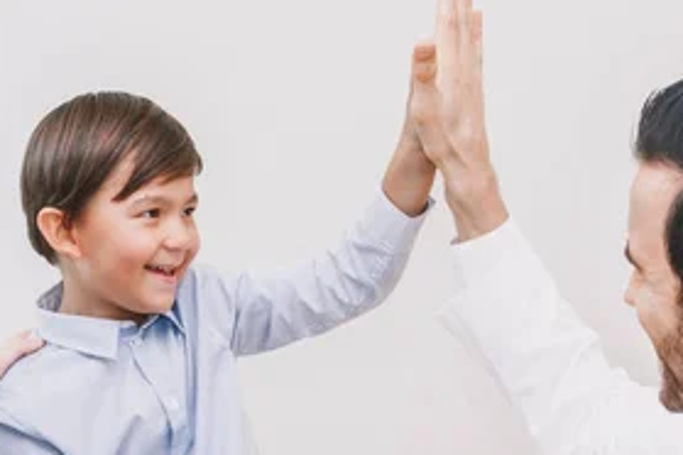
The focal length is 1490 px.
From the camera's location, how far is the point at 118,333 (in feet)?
6.07

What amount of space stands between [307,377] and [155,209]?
69 centimetres

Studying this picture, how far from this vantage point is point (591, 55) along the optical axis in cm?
233

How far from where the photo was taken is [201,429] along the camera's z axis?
1.84m

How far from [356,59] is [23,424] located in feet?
2.90

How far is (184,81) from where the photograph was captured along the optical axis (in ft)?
7.90

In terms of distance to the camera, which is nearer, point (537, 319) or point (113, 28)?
point (537, 319)

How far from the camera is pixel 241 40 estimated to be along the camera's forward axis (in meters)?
2.40

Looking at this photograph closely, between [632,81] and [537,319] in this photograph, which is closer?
[537,319]

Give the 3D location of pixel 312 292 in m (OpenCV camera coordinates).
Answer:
(-0.04, 0.08, 1.90)

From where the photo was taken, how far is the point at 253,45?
2394 mm

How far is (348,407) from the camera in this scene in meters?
2.43

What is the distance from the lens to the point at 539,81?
2.34 m

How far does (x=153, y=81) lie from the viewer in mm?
2417

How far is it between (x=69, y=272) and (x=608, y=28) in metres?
0.95

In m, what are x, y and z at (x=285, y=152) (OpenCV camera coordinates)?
(-0.09, -0.12, 2.40)

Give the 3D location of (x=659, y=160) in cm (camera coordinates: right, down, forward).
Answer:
(27, -6, 130)

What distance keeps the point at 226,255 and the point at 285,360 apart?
0.65 feet

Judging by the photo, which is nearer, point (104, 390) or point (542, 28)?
point (104, 390)

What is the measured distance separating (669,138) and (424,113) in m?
0.48

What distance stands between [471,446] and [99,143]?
2.98 ft
